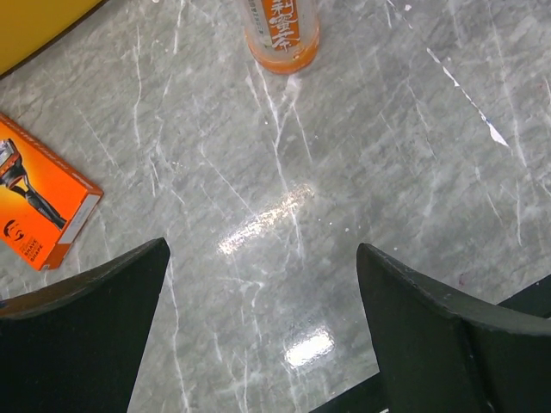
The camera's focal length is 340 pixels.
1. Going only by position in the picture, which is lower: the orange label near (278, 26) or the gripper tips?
In the picture, the gripper tips appear lower than the orange label near (278, 26).
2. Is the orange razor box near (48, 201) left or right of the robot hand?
Compared with the jaws, the orange razor box near (48, 201) is off to the left.
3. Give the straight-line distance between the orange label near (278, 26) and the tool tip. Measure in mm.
Measured at the fingertips, my distance to the orange label near (278, 26) is 172mm.
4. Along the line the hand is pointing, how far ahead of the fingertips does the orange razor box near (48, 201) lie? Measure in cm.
For the fingertips to be even with the orange razor box near (48, 201), the arm must advance 13.9cm.
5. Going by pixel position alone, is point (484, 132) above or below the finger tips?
Point (484, 132) appears above the finger tips in the 2D image.
